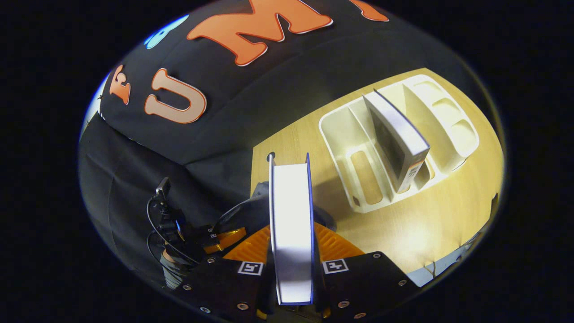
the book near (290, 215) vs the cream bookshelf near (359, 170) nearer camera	The book
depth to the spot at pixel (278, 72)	39 cm
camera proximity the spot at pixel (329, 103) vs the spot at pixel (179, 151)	The spot at pixel (329, 103)
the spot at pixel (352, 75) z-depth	41 cm
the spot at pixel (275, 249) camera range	10 cm
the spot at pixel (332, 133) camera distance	34 cm
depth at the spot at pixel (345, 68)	38 cm
